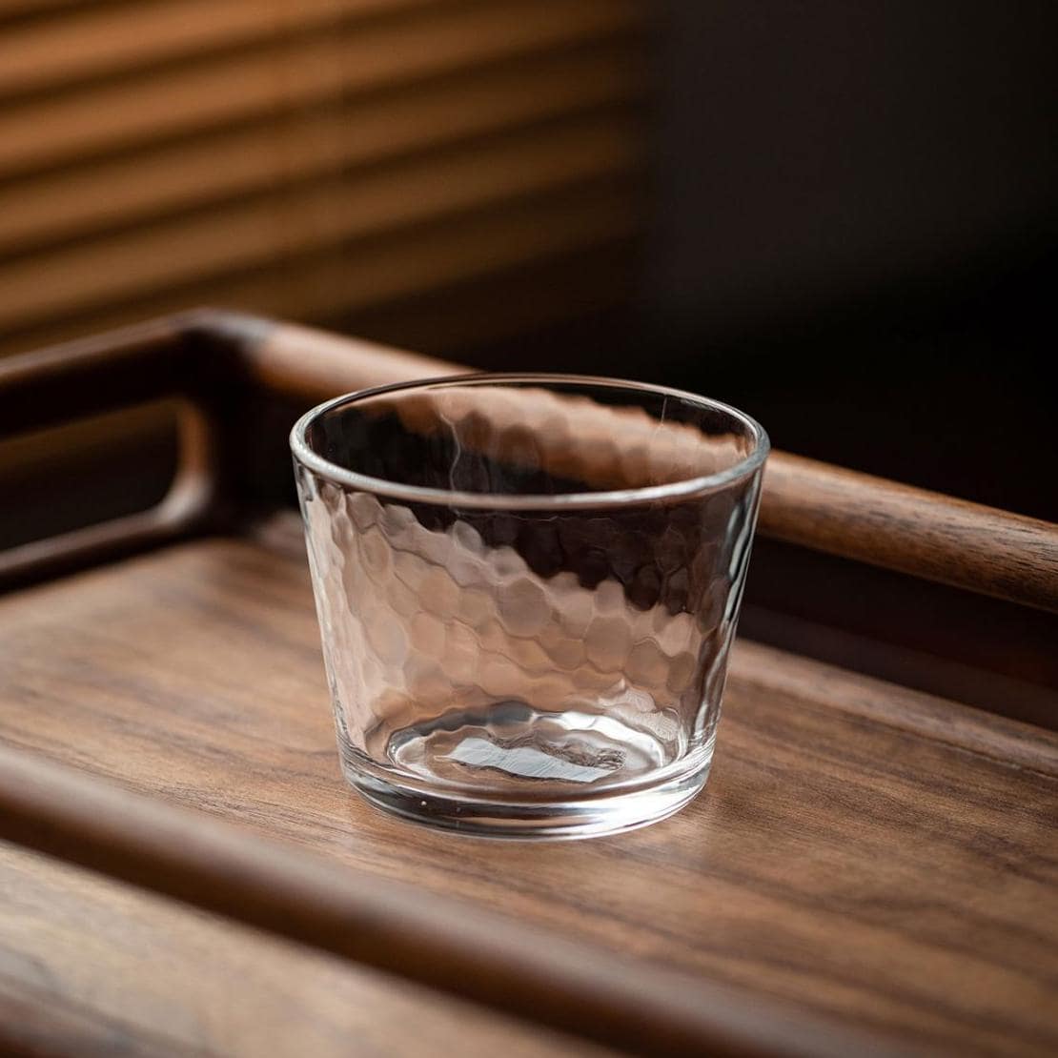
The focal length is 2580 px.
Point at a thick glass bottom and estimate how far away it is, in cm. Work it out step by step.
Pixel: (527, 772)
Endpoints: (343, 769), (704, 776)
Span in the image = √((704 − 343)² + (776 − 769)²) = 361 px
True span ≈ 6.5 cm
Distance from the camera = focal length × true span ÷ span in the image = 2580 × 6.5 ÷ 361 = 46.5 cm
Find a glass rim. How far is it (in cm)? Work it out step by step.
Pixel: (527, 498)
Endpoints: (290, 448), (768, 452)
Span in the image = √((768 − 290)² + (452 − 448)²) = 478 px
True span ≈ 8.3 cm
Distance from the camera = focal length × true span ÷ span in the image = 2580 × 8.3 ÷ 478 = 44.8 cm
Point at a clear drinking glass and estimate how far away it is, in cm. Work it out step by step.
Pixel: (528, 595)
Endpoints: (519, 375), (537, 836)
Span in the image = √((537 − 519)² + (836 − 375)²) = 461 px
True span ≈ 8.3 cm
Distance from the camera = focal length × true span ÷ span in the image = 2580 × 8.3 ÷ 461 = 46.5 cm
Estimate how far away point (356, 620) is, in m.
0.46
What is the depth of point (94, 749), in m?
0.49
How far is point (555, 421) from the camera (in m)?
0.52
